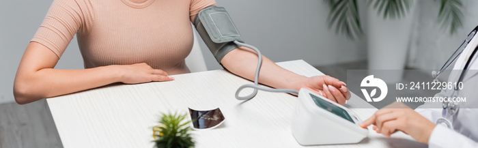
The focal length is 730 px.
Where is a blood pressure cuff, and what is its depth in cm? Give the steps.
Position in the image: (217, 31)
Edges: (205, 7), (227, 52)
Size in the image = sqrt((227 - 205)^2 + (52 - 7)^2) = 50 px
Actual size ≈ 13.2 cm
Depth = focal length * actual size / size in the image = 730 * 13.2 / 50 = 192.7 cm
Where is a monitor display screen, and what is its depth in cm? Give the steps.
Position in the image: (332, 108)
Edges: (310, 94), (354, 122)
Size in the image = sqrt((354 - 310)^2 + (122 - 94)^2) = 52 px
Actual size ≈ 10.4 cm
Depth = focal length * actual size / size in the image = 730 * 10.4 / 52 = 146.0 cm
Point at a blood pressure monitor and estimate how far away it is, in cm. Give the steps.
Position in the image: (324, 121)
Edges: (294, 112), (366, 136)
Size in the image = sqrt((366 - 294)^2 + (136 - 112)^2) = 76 px
Actual size ≈ 14.7 cm
Depth = focal length * actual size / size in the image = 730 * 14.7 / 76 = 141.2 cm
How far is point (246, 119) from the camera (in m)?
1.541
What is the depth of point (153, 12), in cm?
192.8
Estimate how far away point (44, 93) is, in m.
1.659
